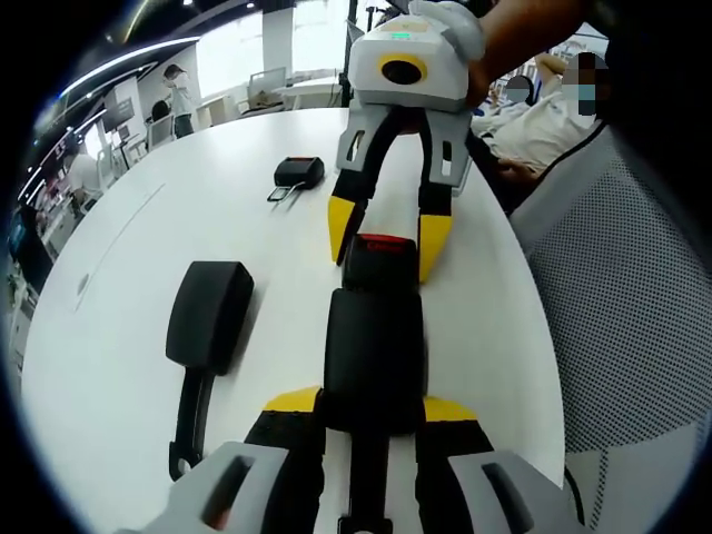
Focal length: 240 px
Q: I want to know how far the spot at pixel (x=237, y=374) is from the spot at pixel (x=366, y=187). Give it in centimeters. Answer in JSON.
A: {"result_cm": 15.7}
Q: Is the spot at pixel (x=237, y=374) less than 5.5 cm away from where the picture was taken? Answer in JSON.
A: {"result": false}
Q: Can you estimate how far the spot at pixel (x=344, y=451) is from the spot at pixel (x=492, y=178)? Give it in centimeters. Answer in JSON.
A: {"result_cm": 74.6}
